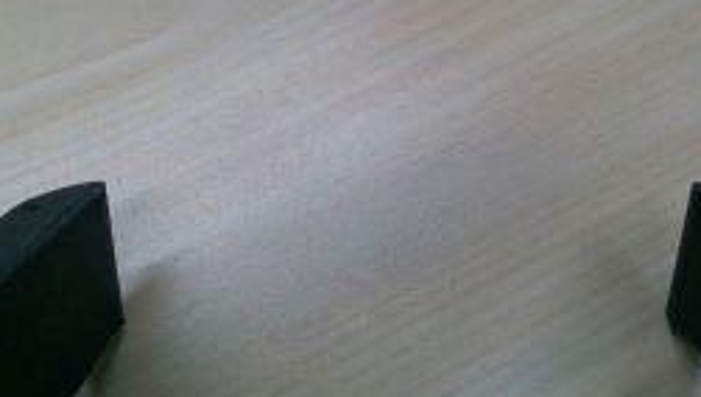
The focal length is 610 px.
What is the depth value of the point at (696, 300) (mm)? Leave out the unit. 93
Depth to the point at (668, 146), please. [mm] Leave out the unit. 136
How far away from the viewer does the point at (160, 57) sit (mm)? Leave out the unit. 141
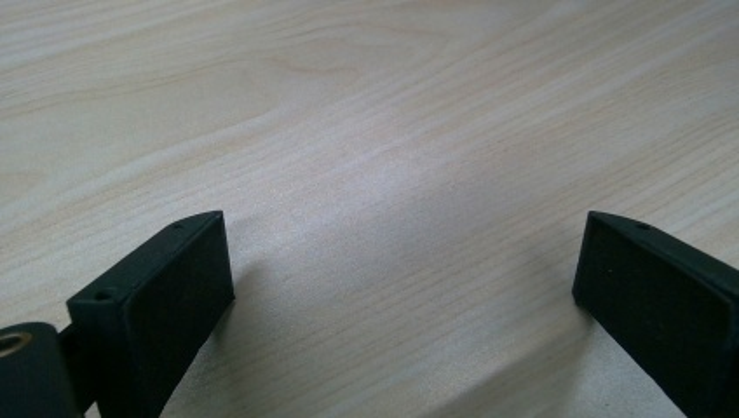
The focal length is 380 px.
What is the depth value of the point at (462, 201) (mm)? Leave out the unit. 131
Depth to the point at (251, 380), please. [mm] Leave out the unit. 103
How far away from the viewer does the point at (717, 232) sit (mm)? Leave out the unit. 128
